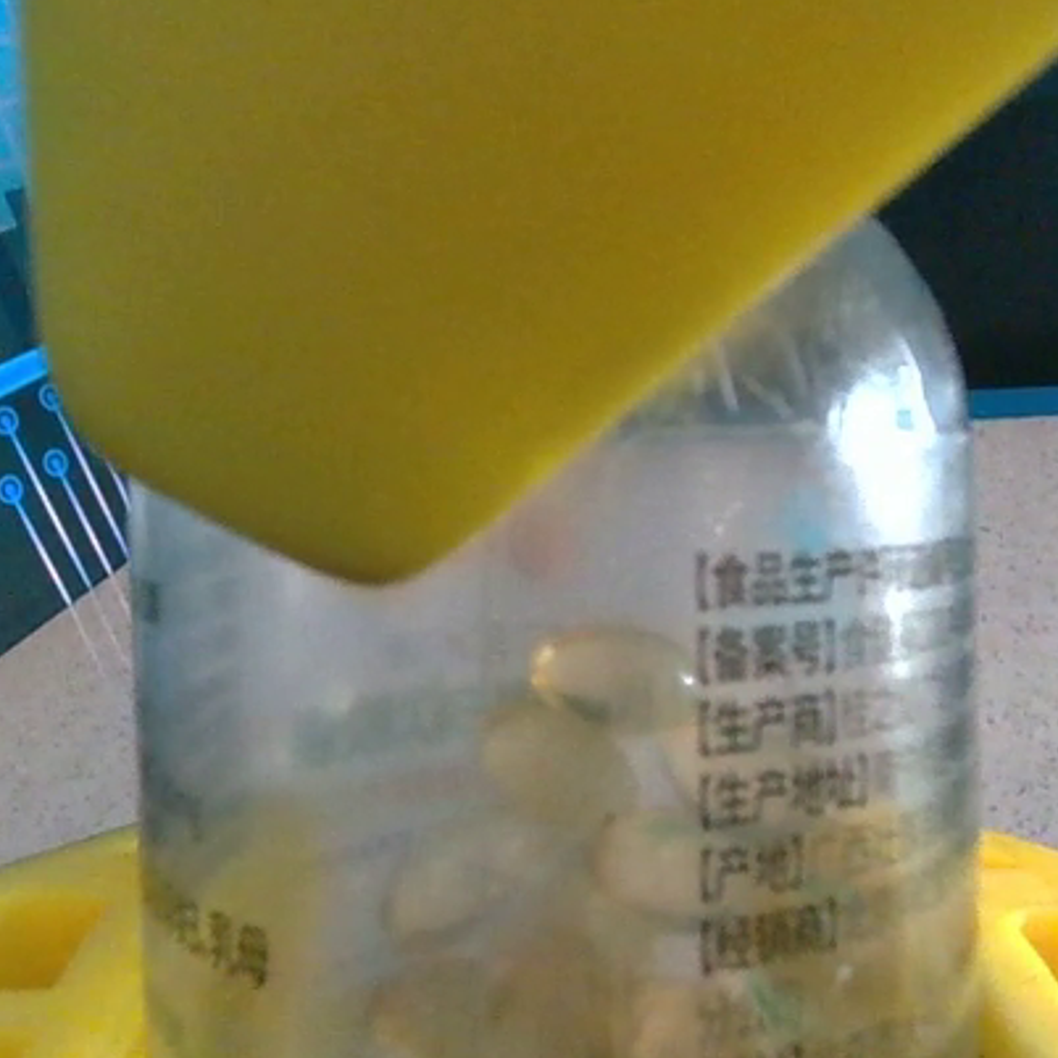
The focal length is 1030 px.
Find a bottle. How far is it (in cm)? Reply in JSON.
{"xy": [580, 819], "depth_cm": 4.9}
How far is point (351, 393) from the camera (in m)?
0.037
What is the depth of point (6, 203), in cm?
63.4
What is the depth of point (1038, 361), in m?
0.633
